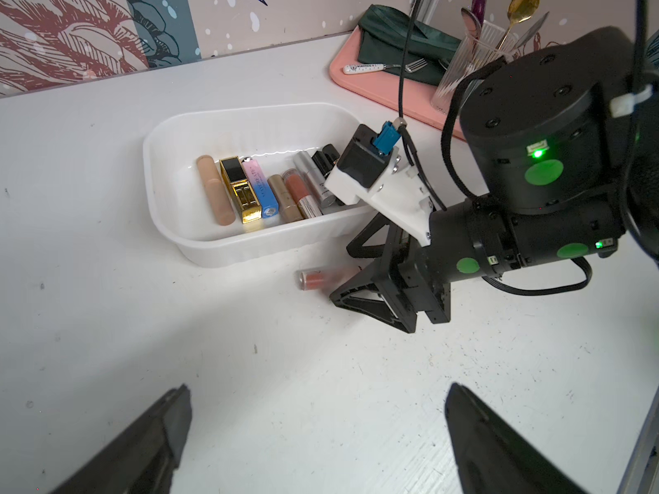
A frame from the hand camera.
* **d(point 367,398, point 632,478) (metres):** 0.26
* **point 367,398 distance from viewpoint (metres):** 0.26
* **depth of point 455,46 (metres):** 0.59
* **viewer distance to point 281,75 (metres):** 0.47
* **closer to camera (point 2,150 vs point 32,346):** point 32,346
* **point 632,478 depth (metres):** 0.28
